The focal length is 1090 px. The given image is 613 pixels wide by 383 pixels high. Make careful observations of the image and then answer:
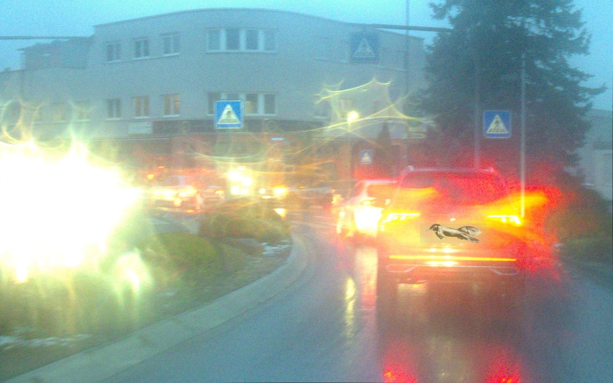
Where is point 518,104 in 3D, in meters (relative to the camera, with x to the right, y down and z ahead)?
(5.91, -2.29, 30.23)

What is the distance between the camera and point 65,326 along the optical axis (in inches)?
358

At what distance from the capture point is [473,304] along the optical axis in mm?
12355

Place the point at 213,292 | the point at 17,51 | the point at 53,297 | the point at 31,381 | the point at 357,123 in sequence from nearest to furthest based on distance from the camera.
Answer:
the point at 31,381 < the point at 53,297 < the point at 213,292 < the point at 17,51 < the point at 357,123

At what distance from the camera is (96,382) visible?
25.8 feet

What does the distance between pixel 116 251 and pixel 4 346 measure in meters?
4.41

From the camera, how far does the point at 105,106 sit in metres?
68.9

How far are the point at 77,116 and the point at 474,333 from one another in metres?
61.5

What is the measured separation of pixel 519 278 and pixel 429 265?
1.01 m

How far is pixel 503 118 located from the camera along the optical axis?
30212 mm

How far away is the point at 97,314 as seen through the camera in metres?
9.28

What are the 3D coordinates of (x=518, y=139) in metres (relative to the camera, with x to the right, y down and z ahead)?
(5.92, -1.31, 30.25)

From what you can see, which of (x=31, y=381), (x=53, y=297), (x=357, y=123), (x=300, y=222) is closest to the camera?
(x=31, y=381)

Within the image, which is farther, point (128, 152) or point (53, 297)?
point (128, 152)

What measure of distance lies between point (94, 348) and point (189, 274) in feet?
13.5

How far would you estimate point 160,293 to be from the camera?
10.6m

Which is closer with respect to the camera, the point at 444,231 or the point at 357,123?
the point at 444,231

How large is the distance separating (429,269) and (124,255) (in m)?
3.41

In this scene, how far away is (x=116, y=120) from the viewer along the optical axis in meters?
68.0

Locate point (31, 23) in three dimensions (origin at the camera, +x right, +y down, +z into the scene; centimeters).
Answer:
(-865, -517, 3461)

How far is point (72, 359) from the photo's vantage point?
8.29 m

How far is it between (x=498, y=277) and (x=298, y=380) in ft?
16.1
